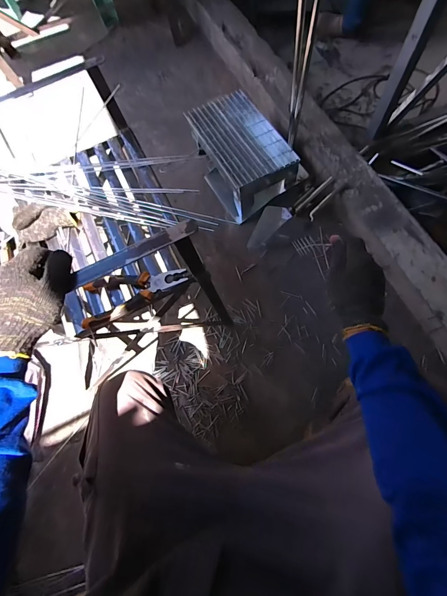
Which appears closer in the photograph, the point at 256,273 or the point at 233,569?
the point at 233,569

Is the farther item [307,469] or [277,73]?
[277,73]

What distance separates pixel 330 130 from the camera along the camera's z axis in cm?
106.3

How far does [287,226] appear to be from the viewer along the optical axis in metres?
1.016

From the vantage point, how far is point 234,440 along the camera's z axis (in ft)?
2.761

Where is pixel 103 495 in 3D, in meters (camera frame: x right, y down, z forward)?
(-0.171, 0.282, 0.466)

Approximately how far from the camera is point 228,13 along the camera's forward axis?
1.338 metres

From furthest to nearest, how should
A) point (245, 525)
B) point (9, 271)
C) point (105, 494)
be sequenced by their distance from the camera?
point (105, 494) → point (245, 525) → point (9, 271)

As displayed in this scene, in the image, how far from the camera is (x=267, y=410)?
2.832 feet

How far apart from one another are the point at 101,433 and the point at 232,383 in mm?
445

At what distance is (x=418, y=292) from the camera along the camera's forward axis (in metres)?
0.843

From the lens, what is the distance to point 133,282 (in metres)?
0.565

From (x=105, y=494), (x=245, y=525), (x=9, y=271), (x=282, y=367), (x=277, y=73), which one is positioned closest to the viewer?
(x=9, y=271)

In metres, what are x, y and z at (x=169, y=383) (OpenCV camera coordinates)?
(-0.152, 0.244, 0.909)

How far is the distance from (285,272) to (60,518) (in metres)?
0.916

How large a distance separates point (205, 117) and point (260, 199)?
13.53 inches

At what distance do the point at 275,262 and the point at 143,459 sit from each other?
0.705 meters

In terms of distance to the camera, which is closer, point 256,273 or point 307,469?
point 307,469

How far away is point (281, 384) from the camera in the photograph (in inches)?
34.78

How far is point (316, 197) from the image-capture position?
103.3cm

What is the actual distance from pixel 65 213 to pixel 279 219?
2.134 feet

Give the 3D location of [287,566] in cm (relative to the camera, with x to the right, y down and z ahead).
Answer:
(7.9, 32.6, 38.9)

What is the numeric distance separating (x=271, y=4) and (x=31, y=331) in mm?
2308
